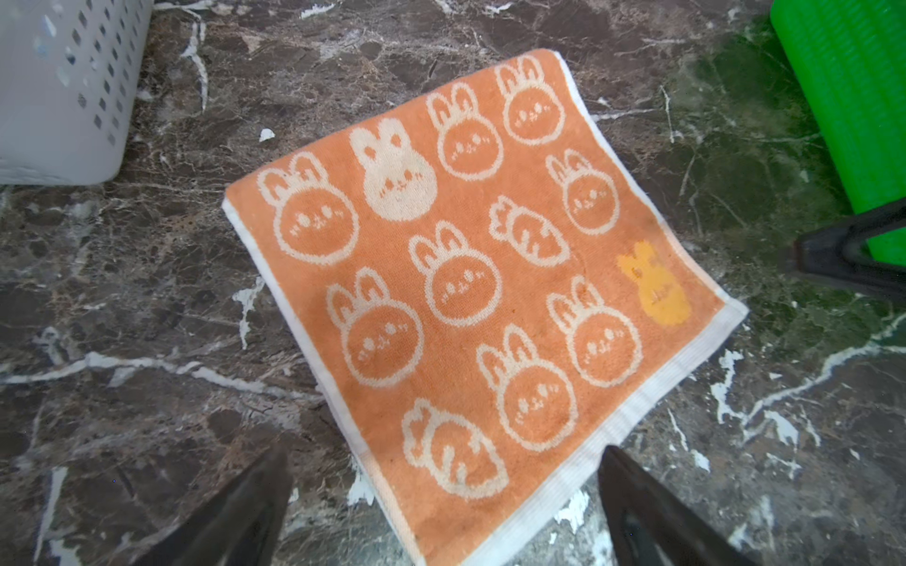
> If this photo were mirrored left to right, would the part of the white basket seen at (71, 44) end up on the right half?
yes
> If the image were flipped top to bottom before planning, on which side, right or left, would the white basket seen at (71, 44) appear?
left
